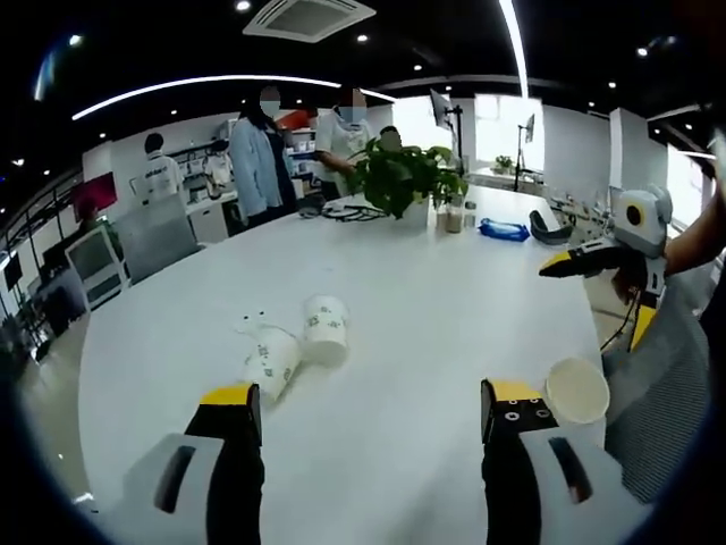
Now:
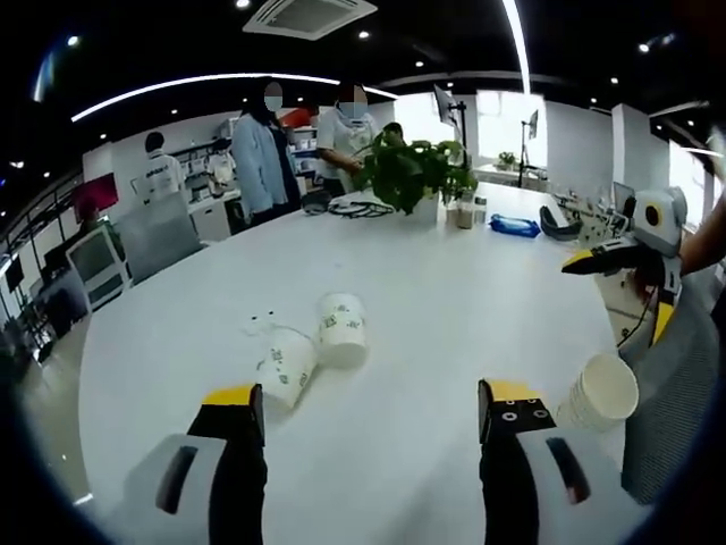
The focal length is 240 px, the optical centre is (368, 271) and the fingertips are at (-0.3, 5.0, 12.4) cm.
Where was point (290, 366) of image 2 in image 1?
[275, 362]
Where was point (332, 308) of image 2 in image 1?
[316, 309]
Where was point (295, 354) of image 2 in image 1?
[281, 352]
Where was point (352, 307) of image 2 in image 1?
[334, 308]
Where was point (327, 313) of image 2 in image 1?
[311, 314]
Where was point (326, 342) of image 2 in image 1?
[309, 340]
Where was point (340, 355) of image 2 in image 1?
[323, 354]
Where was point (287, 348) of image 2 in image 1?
[273, 345]
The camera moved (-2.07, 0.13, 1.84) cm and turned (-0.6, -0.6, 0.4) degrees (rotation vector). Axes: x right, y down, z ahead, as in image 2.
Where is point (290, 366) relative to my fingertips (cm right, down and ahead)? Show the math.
In image 1: (275, 362)
Lens distortion: too large to triangulate
Depth ≈ 23.5 cm
Right of the camera ≈ -8.5 cm
Down from the camera ≈ 10.2 cm
From the fingertips = (right, down, depth) - fingertips = (-8.5, 10.2, 23.5) - (-0.3, 5.0, 12.4) = (-8.2, 5.2, 11.1) cm
Would closing now pinch that exact spot? no
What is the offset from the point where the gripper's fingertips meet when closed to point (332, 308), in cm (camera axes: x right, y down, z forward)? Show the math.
In image 1: (316, 309)
Lens distortion: too large to triangulate
Depth ≈ 31.0 cm
Right of the camera = (x - centre x) × depth / focal length = (332 - 368) × 31.0 / 240 = -4.7 cm
Down from the camera = (y - centre y) × depth / focal length = (308 - 271) × 31.0 / 240 = 4.8 cm
From the fingertips = (right, down, depth) - fingertips = (-4.7, 4.8, 31.0) - (-0.3, 5.0, 12.4) = (-4.4, -0.2, 18.6) cm
Would closing now pinch that exact spot? no
